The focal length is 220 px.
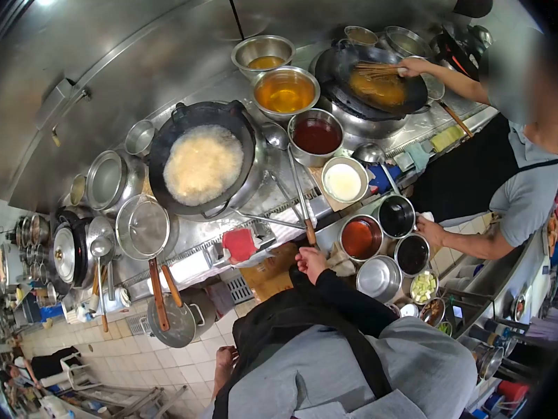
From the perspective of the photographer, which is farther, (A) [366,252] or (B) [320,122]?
(A) [366,252]

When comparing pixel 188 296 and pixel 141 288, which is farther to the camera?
pixel 188 296

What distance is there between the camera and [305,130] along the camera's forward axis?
74.1 centimetres

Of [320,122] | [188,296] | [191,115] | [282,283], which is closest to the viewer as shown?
[320,122]

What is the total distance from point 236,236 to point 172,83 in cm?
93.8

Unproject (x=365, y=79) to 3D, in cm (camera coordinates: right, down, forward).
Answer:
(42.0, -60.4, 81.7)

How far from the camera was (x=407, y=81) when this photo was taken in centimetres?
70.9

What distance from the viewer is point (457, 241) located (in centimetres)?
58.2

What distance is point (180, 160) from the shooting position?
78.7cm

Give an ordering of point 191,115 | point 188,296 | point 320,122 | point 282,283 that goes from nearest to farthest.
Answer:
point 320,122 < point 191,115 < point 188,296 < point 282,283

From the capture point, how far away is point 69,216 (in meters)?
0.84

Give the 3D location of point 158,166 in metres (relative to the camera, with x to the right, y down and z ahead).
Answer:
(-0.476, -0.173, 0.740)

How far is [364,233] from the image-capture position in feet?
2.41

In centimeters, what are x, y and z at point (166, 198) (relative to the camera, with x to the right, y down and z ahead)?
(-41.7, -4.3, 72.0)

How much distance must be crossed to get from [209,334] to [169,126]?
1.49 metres

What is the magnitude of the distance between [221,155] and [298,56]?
2.606 ft

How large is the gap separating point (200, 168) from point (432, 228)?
922 millimetres

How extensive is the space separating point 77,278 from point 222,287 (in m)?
1.01

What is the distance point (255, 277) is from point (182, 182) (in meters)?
0.94

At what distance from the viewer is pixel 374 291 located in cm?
69.4

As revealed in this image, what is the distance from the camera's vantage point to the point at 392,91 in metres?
0.76

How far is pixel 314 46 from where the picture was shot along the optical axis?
107.4 centimetres

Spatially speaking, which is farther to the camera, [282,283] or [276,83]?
[282,283]
